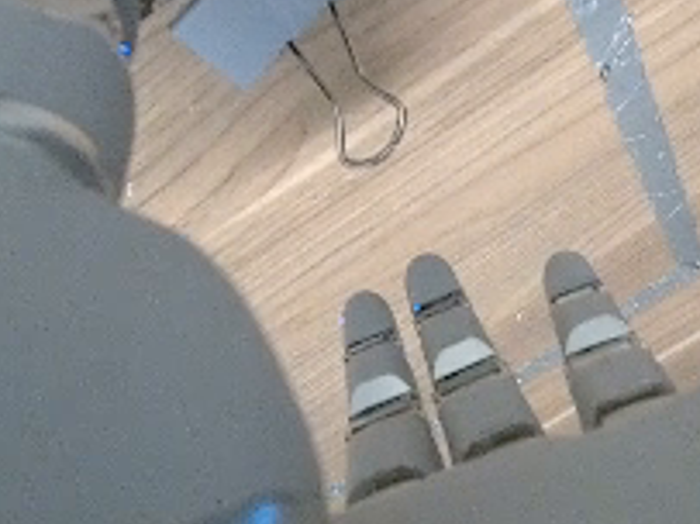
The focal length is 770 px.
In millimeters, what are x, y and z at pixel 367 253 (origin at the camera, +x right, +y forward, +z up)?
(10, 338, 3)

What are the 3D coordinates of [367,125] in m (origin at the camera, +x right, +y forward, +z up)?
(0.008, 0.283, 0.046)

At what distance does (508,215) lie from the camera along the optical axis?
34.8 centimetres

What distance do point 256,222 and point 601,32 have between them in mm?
148

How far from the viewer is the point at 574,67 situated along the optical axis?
0.946 feet

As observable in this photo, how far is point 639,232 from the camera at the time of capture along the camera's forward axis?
15.45 inches

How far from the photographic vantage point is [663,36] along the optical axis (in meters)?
0.289

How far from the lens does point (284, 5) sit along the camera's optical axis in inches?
7.84

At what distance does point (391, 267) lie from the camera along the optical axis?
1.150 ft

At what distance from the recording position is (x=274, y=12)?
0.654 ft

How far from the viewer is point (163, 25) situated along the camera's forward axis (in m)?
0.232

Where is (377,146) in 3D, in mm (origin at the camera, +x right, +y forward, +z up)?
(12, 292, 40)

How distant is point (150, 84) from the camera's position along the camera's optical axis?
24.6cm
